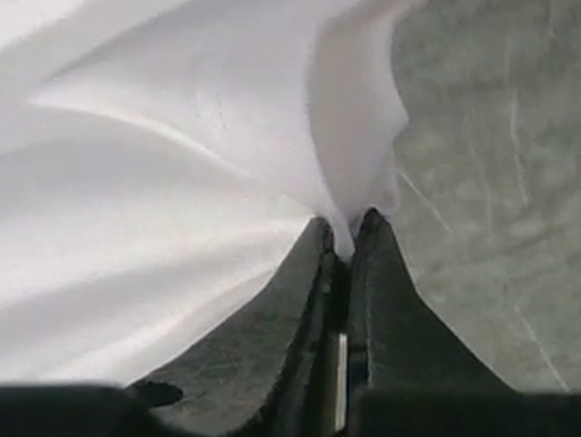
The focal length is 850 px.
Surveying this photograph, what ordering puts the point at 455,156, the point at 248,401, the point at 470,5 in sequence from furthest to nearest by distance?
the point at 455,156 → the point at 470,5 → the point at 248,401

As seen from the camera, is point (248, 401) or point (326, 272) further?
point (326, 272)

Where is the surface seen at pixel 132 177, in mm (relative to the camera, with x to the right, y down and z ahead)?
(-41, -11, 230)

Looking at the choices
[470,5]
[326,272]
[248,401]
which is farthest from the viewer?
[470,5]

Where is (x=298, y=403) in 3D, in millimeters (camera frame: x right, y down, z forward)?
(1, 15, 73)

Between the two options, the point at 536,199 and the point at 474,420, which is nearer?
the point at 474,420

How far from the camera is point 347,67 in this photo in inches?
7.74

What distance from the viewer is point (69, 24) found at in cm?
21.1

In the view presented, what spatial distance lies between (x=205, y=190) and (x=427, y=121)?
2.40 inches

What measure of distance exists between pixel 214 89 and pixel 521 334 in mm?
120

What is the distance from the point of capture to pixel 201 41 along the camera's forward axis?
0.203 m

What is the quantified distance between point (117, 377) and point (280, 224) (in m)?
0.089

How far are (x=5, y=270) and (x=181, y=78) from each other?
9.0 centimetres

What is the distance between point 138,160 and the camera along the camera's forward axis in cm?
22.6

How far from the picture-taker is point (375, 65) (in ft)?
0.654

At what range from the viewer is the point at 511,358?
0.854ft

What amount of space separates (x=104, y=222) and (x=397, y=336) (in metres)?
0.163

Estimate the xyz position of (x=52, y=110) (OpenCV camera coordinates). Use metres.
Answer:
(-0.061, -0.028, 0.225)

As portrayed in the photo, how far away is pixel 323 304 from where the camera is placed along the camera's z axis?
106 mm

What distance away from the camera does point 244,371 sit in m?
0.084

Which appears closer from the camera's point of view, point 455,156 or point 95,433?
point 95,433

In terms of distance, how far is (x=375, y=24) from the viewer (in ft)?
0.630

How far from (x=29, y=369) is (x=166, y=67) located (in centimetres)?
12.7
